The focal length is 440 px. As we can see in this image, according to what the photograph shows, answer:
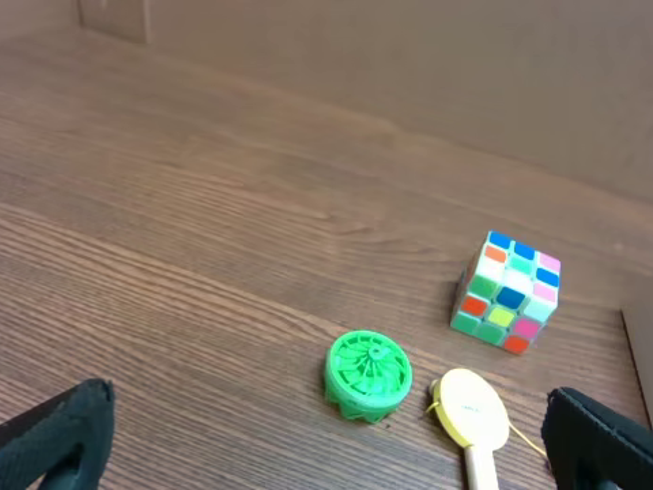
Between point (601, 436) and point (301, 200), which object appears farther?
point (301, 200)

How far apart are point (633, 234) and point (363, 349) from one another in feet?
1.32

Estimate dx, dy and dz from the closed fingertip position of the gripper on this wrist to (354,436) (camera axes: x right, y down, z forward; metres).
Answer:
(0.016, 0.075, 0.156)

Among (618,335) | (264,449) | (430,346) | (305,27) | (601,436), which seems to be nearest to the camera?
(601,436)

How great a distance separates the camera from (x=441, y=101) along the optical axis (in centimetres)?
56.8

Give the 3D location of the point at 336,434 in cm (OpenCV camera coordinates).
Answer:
(0.6, 10.8, 25.0)

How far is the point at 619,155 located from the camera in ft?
1.79

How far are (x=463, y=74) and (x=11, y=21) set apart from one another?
1.877ft

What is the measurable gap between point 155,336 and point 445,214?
29.9 centimetres

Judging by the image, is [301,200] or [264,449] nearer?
[264,449]

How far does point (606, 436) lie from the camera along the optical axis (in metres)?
0.07

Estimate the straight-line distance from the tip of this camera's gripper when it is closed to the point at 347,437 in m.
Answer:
0.17

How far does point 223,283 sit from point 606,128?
1.635ft

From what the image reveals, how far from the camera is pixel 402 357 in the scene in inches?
10.64

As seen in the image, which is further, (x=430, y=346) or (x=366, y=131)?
(x=366, y=131)

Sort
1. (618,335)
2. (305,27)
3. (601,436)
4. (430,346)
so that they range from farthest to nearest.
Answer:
(305,27), (618,335), (430,346), (601,436)

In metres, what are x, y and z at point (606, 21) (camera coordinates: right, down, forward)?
(0.304, -0.243, 0.471)

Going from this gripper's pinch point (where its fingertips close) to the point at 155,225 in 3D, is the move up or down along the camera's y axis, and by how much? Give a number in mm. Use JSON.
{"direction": "up", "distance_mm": 50}

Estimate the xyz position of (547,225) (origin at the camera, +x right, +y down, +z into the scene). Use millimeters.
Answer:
(239, -21, 472)

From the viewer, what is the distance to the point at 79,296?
0.29 m

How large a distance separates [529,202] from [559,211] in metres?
0.04

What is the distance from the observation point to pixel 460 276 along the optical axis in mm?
376

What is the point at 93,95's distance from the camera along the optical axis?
497mm

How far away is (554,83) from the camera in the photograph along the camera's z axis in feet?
1.71

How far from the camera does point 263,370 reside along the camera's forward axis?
10.73 inches

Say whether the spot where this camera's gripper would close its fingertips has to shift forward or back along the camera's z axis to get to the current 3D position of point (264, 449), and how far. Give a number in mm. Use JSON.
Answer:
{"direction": "forward", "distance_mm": 141}

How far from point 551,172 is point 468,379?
0.41 m
